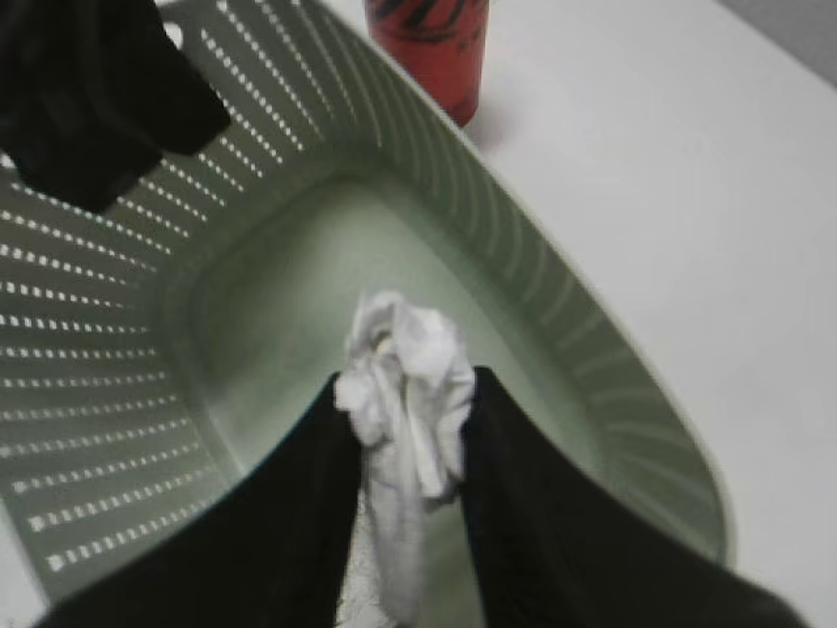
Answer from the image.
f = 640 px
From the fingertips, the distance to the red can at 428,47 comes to 0.214m.
